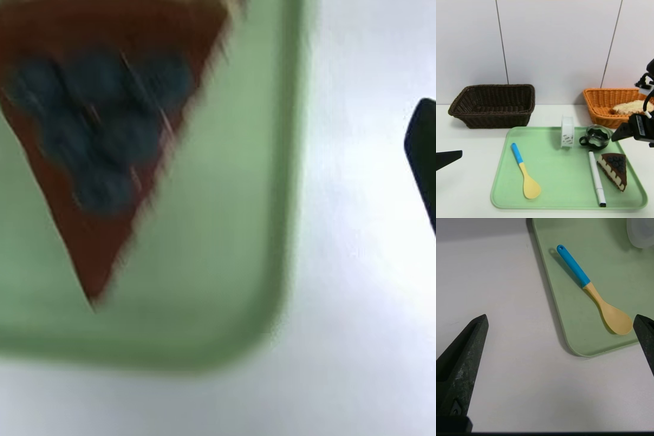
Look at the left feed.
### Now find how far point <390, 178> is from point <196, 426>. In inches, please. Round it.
roughly 4 in

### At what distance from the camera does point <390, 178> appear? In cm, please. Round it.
It's about 25 cm away.

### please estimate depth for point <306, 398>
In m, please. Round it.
0.28 m or so.

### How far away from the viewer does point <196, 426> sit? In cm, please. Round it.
It's 28 cm away.

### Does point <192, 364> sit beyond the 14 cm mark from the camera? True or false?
True.

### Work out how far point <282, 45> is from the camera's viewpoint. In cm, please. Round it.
24 cm.

